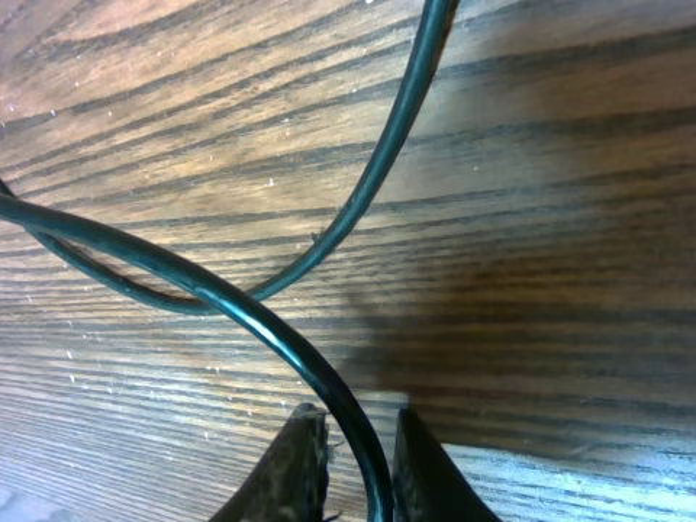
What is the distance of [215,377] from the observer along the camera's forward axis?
4.99 inches

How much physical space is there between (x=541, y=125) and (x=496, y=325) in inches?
1.36

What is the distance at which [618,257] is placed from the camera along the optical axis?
0.069 m

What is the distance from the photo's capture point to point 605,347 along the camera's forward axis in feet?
0.243

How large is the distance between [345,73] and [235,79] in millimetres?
24

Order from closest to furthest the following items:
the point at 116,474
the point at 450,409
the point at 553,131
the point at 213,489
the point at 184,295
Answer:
the point at 553,131, the point at 450,409, the point at 184,295, the point at 213,489, the point at 116,474

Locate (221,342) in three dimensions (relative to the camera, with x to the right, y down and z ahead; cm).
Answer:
(-3.2, 2.1, 12.0)

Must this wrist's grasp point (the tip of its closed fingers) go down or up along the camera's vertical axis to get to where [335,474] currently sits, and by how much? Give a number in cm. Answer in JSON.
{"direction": "down", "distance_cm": 1.9}

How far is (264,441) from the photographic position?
126 mm

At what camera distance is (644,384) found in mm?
73

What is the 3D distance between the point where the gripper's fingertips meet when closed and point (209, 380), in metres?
0.053

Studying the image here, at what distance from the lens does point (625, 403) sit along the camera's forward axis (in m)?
0.076

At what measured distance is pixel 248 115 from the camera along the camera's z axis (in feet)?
0.303

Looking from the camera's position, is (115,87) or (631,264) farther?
(115,87)

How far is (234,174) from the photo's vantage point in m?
0.099

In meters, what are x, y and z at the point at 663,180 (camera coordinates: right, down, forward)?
(0.043, -0.011, 0.062)

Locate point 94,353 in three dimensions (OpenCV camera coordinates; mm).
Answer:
(-81, 29, 153)

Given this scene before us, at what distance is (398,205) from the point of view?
8.3 centimetres

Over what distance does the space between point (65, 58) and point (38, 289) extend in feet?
0.263

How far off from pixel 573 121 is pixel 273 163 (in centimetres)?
5.5

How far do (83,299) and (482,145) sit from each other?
12.8 cm

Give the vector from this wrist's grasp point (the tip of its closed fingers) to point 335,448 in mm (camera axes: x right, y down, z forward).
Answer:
(-7, 11, 19)

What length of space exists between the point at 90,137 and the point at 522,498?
0.128 meters

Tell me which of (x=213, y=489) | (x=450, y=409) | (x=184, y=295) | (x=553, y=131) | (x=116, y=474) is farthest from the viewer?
(x=116, y=474)

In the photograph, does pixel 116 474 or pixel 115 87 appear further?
pixel 116 474

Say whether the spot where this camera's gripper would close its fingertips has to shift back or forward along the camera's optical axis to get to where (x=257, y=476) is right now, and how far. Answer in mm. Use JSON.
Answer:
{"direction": "back", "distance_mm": 28}

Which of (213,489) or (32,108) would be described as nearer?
(32,108)
